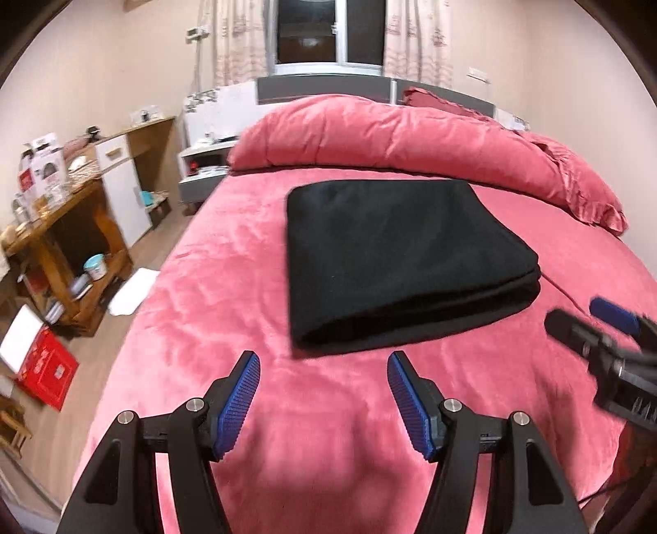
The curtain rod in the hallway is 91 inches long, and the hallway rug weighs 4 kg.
[request] How far does the bunched pink duvet located at (381, 136) lie from the point of view of this shot? Answer in centimeters.
[reply] about 56.6 centimeters
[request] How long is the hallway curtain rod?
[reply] 91 inches
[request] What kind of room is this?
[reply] A bedroom
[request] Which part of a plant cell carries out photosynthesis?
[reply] The chloroplast
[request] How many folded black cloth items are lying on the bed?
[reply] There is one folded black cloth item on the bed.
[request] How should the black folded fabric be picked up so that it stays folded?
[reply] Slide under the folded stack and lift it level, keeping the layers together.
